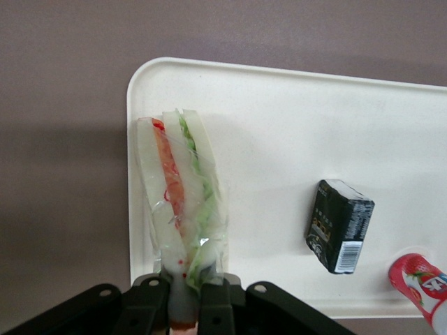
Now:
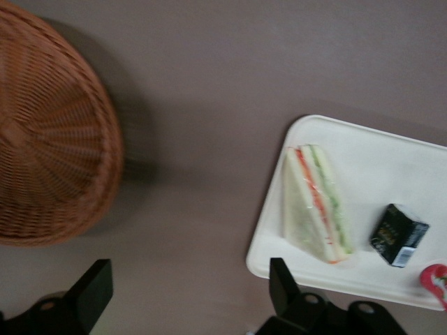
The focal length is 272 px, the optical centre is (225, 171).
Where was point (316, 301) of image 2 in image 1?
on the gripper
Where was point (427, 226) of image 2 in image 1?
[372, 203]
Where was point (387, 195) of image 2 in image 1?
[312, 168]
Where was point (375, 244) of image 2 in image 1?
[311, 244]
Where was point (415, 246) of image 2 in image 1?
[361, 238]
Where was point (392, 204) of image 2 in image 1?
[323, 181]
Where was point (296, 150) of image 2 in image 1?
[152, 119]
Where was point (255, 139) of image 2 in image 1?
[87, 114]
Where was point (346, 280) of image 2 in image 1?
hidden
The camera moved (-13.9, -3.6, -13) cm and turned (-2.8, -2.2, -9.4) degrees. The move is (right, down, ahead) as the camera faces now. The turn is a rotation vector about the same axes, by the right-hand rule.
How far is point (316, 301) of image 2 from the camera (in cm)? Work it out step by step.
Match in image 1: it moves with the camera, so can't triangulate
Estimated depth ≈ 10.3 cm
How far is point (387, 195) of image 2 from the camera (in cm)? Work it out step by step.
Match in image 1: (312, 168)
Lens distortion: small
With the camera's turn undone = (312, 168) rotated by (2.8, 2.2, 9.4) degrees = (324, 170)
Shift in x = 324 − 387 = -63 px
Pixels from centre = 324 − 225 = 99 px
Depth = (focal length × move right − pixels from centre × move ahead) / shift = (272 × (-13.9) − 99 × (-13)) / (-63) = (-3780.8 − (-1287)) / (-63) = -2493.8 / (-63) = 39.6 cm
